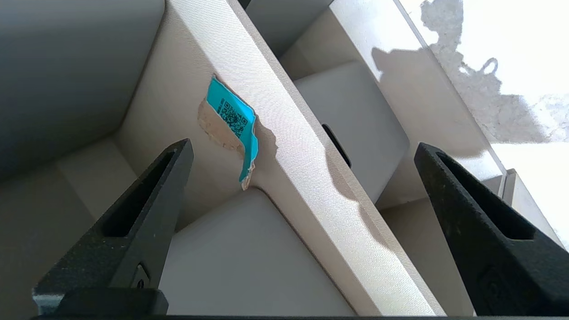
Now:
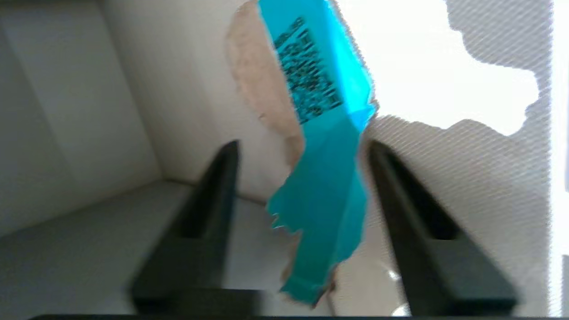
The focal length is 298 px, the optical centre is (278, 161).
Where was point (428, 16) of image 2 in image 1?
[257, 72]
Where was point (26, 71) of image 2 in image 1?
[72, 182]
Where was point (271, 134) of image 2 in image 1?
[229, 144]
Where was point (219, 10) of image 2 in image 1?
[186, 99]
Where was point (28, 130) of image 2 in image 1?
[80, 219]
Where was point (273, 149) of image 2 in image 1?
[232, 152]
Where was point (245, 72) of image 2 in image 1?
[207, 121]
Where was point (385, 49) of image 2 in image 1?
[252, 86]
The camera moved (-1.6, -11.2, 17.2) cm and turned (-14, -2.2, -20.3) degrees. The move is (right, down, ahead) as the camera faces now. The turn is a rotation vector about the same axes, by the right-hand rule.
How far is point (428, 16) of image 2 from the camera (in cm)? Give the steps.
Same point in image 1: (257, 72)
Lens distortion: small
Without the rotation = (257, 72) rotated by (14, 2.2, 20.3) degrees = (316, -14)
Parallax in x = 316 - 428 = -112 px
Pixels from centre = 316 - 278 = 38 px
Depth = (focal length * move right - pixels from centre * move ahead) / parallax = (298 * (-1.6) - 38 * 17.2) / (-112) = (-476.8 - 653.6) / (-112) = -1130.4 / (-112) = 10.1 cm
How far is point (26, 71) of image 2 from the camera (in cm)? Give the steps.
Same point in image 1: (72, 182)
Lens distortion: small
Without the rotation = (72, 182) rotated by (14, 2.2, 20.3) degrees = (99, 38)
Parallax in x = 99 - 26 = 73 px
Pixels from centre = 99 - 278 = -179 px
Depth = (focal length * move right - pixels from centre * move ahead) / parallax = (298 * (-1.6) - (-179) * 17.2) / 73 = (-476.8 - (-3078.8)) / 73 = 2602 / 73 = 35.6 cm
